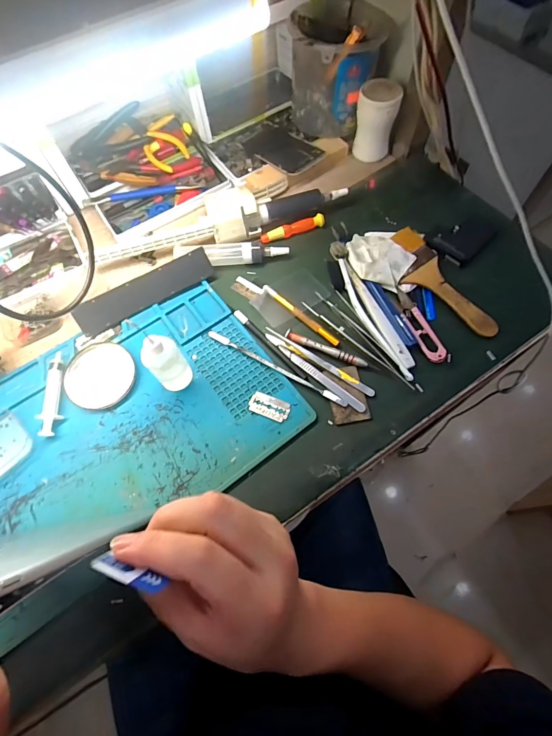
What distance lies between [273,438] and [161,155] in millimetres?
441

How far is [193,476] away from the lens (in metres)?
0.356

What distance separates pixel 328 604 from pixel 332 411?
0.170 m

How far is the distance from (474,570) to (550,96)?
1255mm

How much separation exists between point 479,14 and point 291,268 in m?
0.971

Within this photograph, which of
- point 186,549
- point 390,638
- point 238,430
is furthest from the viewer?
point 238,430

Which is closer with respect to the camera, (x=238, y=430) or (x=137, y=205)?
(x=238, y=430)

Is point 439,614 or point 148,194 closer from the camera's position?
point 439,614

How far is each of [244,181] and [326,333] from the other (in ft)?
0.858

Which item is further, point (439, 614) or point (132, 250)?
point (132, 250)

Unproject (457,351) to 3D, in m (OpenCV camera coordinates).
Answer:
(0.198, -0.018, 0.401)

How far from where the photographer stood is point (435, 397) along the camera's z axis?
0.380 metres

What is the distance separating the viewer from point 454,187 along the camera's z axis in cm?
51.7

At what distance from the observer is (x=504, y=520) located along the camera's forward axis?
0.978m

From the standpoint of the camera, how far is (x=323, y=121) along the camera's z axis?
518 mm

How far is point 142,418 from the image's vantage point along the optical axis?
0.385 metres

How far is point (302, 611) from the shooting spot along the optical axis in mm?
240

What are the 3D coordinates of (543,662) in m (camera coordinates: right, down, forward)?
(0.731, 0.803, 1.005)

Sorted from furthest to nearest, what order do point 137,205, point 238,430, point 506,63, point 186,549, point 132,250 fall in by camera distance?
point 506,63 → point 137,205 → point 132,250 → point 238,430 → point 186,549

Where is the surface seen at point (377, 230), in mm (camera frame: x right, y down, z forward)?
(130, -176, 471)

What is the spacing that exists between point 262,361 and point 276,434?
3.26 inches

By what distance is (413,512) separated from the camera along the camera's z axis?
1078mm

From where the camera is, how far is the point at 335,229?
467mm
